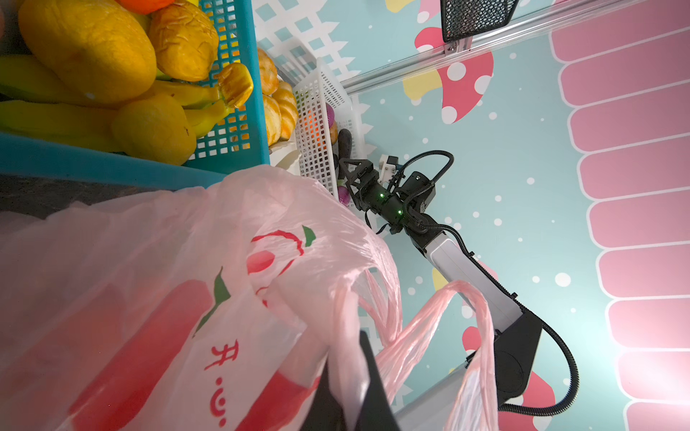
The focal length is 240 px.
The 3D distance between the spot at (336, 365) and the spot at (539, 134) comes to 73.8 centimetres.
distance from the spot at (127, 159) to the spot at (187, 81) is roughly 15.2 centimetres
Going straight from the spot at (138, 168) to the spot at (596, 114) covers 83.9 centimetres.
